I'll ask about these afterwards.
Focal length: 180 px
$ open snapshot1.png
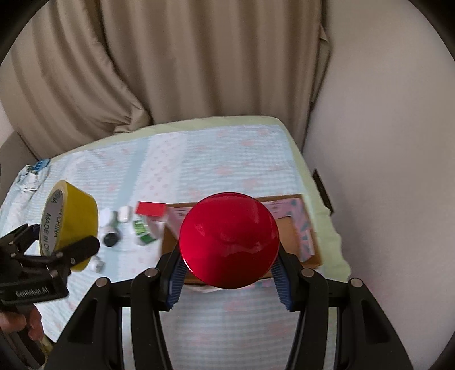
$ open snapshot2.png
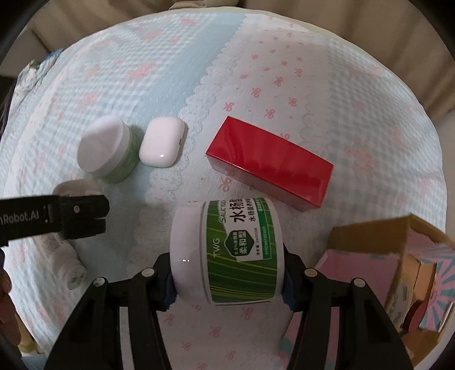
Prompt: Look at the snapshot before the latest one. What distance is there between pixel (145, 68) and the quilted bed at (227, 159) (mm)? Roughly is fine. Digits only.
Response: 553

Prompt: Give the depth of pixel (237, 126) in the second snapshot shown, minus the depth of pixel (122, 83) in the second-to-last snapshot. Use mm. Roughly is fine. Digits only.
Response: -403

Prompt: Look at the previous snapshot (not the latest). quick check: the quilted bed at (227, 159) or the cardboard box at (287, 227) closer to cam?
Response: cardboard box

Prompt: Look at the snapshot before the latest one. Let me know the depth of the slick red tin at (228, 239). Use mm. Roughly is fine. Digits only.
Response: 82

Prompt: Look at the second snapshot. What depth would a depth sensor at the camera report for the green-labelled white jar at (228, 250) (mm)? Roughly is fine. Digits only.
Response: 75

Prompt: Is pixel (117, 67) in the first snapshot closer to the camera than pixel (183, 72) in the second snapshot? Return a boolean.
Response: False

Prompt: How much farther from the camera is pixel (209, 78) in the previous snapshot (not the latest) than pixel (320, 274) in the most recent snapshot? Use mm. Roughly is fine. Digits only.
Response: 571

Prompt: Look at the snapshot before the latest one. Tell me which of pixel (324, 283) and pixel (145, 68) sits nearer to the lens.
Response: pixel (324, 283)

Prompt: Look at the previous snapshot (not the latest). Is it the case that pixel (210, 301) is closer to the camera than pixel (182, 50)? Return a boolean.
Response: True

